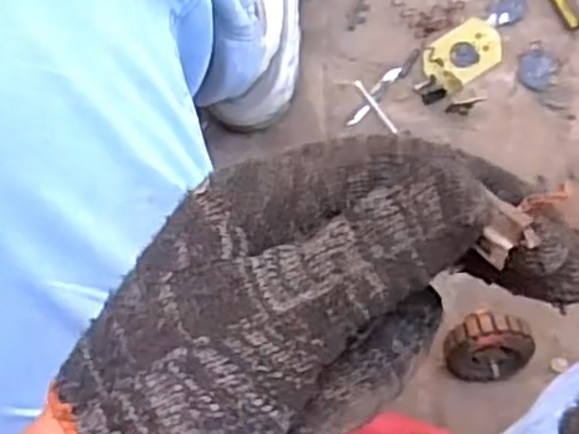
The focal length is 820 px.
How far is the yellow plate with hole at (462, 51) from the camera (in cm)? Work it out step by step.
Edges: (428, 80), (497, 30)
True span ≈ 7.9 cm
Apparent span = √((497 - 428)² + (80 - 30)²) = 85 px
Distance = focal length · true span / apparent span = 820 · 7.9 / 85 = 76.2 cm
